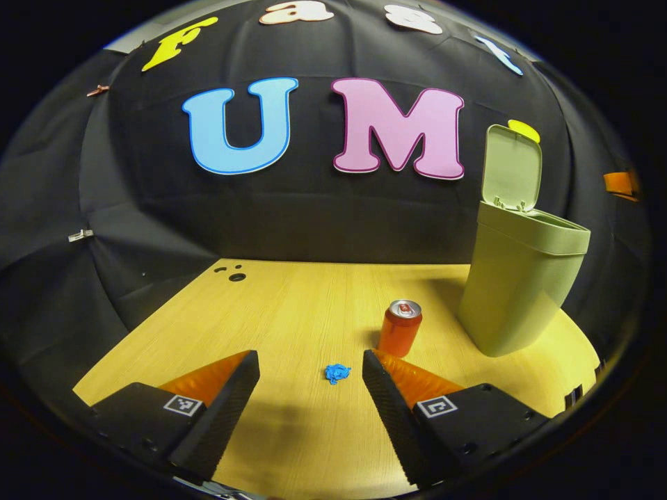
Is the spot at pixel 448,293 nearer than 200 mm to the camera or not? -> No.
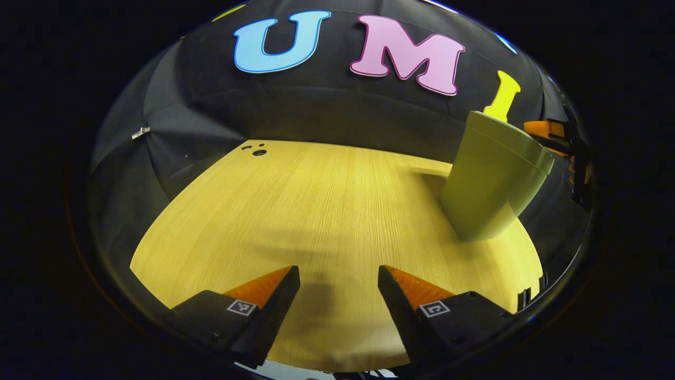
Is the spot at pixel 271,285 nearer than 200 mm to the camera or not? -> Yes.
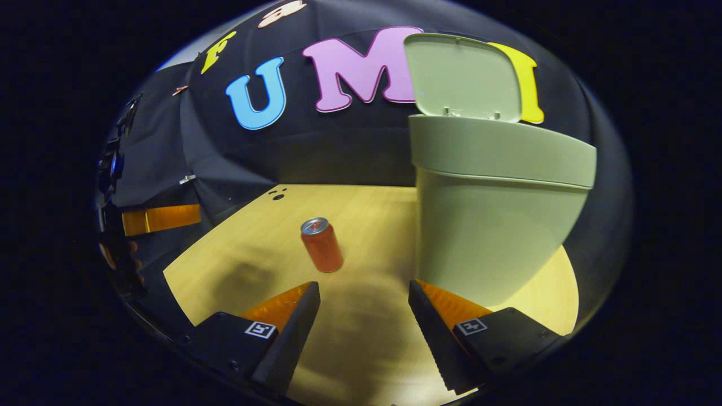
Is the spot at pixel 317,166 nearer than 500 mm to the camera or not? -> No.
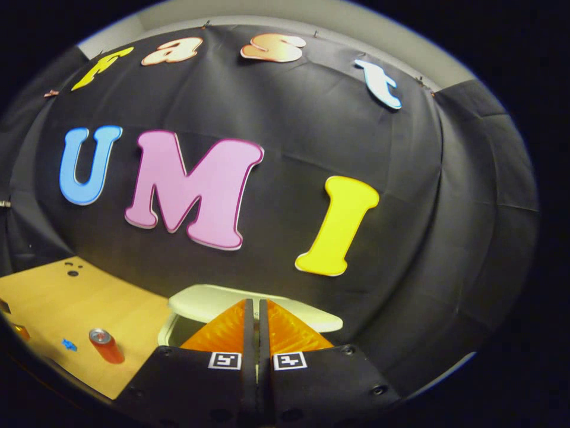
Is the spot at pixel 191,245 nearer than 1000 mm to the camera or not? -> Yes.
